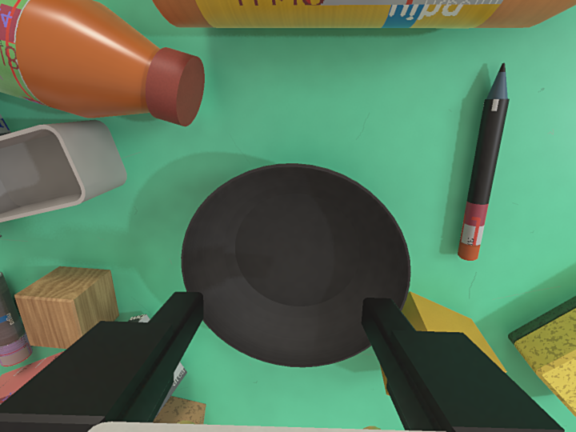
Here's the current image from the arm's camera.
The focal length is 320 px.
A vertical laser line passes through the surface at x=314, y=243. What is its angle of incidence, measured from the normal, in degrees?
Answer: 0°.
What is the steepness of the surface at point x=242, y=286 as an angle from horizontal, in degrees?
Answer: 34°.
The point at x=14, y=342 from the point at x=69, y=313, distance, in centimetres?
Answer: 9cm.
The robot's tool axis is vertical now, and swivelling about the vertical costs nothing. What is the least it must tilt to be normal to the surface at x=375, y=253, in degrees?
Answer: 39°.
